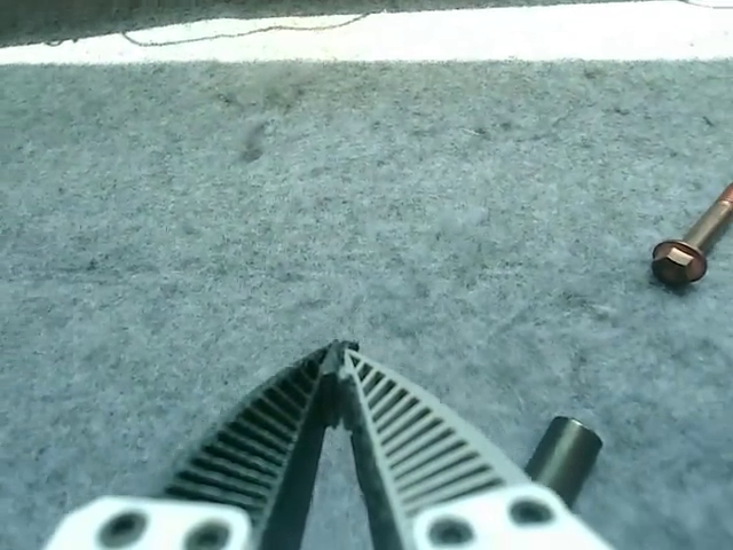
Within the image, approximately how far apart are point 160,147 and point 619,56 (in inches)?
10.08

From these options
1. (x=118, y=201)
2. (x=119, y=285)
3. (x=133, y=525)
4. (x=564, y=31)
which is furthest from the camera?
(x=564, y=31)

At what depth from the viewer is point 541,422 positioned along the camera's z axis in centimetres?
19.3

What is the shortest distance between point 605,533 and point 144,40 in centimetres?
35.3

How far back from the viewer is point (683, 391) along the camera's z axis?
0.195 metres

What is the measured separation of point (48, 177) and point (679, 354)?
1.007 feet

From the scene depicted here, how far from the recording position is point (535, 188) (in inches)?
9.72

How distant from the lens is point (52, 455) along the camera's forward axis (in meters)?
0.199

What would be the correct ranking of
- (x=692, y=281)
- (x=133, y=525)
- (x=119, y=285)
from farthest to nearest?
(x=119, y=285) → (x=692, y=281) → (x=133, y=525)

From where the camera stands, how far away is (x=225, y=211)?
251 millimetres

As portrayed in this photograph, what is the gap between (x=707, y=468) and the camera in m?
0.182

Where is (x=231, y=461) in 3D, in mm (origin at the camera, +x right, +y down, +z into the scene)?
(-23, 32, 90)

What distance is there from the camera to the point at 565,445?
17.6 cm

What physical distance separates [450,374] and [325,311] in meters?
0.058

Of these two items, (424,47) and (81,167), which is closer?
(81,167)

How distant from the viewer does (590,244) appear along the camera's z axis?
22.9cm

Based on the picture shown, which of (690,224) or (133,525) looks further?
(690,224)

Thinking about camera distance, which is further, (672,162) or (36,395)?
(672,162)

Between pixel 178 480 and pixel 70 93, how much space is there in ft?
0.970

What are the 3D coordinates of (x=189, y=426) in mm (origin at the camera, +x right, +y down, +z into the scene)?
(-69, 59, 200)

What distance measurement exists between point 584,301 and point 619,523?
8.3 cm

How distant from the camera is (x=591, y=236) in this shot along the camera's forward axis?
0.759 ft

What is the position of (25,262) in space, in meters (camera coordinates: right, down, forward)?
(-0.160, -0.005, 0.244)
